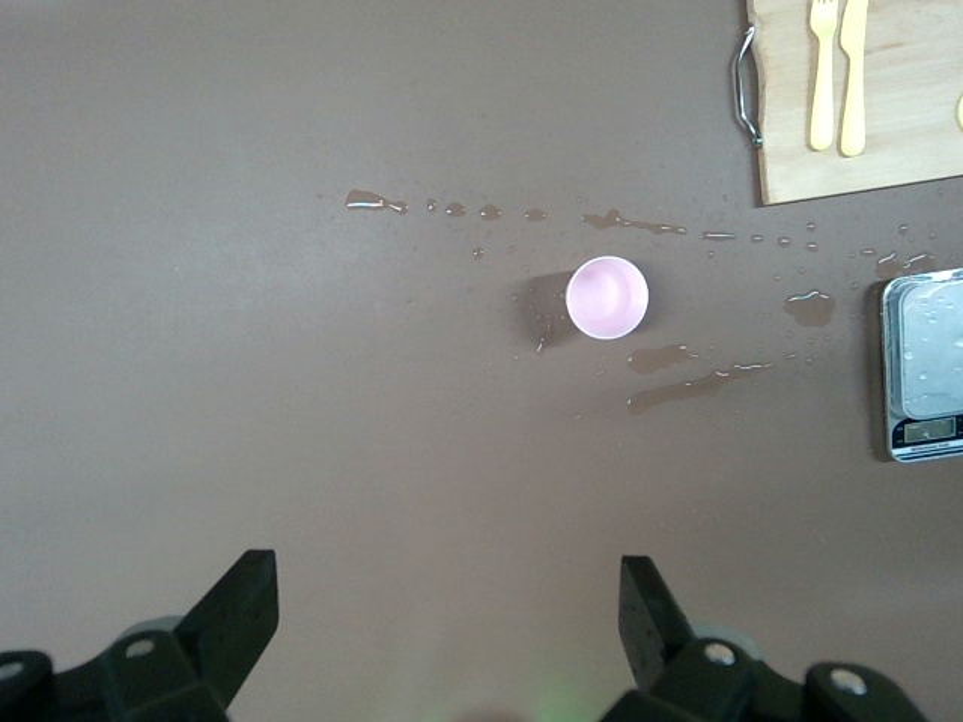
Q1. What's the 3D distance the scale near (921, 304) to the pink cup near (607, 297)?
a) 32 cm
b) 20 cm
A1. a

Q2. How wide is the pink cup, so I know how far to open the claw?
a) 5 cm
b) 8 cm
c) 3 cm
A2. b

